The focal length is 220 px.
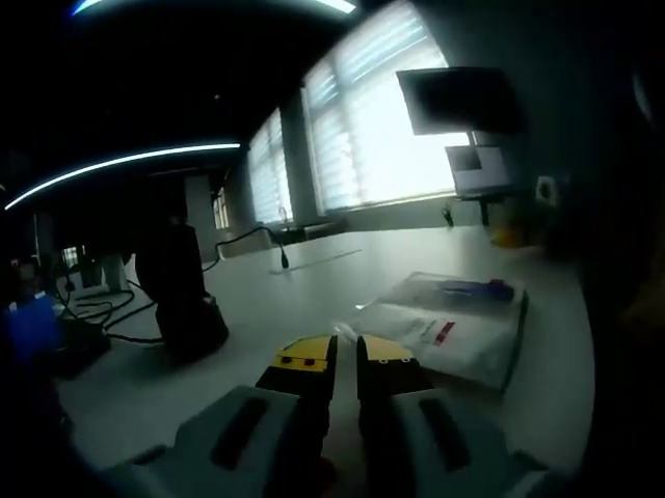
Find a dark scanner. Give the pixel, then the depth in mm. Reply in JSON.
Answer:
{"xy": [179, 292], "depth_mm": 180}

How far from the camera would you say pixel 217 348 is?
22.9 cm

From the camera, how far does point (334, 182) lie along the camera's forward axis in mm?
2283

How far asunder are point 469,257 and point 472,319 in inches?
10.46

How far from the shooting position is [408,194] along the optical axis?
5.282 ft

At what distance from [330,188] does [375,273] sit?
6.633 ft

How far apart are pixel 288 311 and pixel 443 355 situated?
253mm

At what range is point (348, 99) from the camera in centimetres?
180.1

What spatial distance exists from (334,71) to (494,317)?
8.489ft

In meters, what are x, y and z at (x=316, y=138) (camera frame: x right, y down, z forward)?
(-0.276, -1.252, 2.343)

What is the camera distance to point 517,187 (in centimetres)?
77.0

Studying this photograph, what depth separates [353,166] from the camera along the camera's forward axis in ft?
6.566

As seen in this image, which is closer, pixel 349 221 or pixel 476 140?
pixel 476 140

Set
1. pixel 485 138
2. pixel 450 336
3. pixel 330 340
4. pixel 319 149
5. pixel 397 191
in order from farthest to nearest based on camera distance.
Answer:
1. pixel 319 149
2. pixel 397 191
3. pixel 485 138
4. pixel 450 336
5. pixel 330 340

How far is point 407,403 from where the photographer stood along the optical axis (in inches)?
2.19

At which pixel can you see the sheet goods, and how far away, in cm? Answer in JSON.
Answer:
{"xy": [449, 324], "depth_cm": 16.6}

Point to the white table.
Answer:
(312, 285)

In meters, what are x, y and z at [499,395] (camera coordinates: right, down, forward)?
(0.098, 0.093, 0.083)

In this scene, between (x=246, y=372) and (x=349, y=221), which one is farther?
(x=349, y=221)

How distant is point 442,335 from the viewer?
0.156 meters

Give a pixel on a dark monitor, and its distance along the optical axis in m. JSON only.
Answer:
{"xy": [457, 99], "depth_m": 0.741}
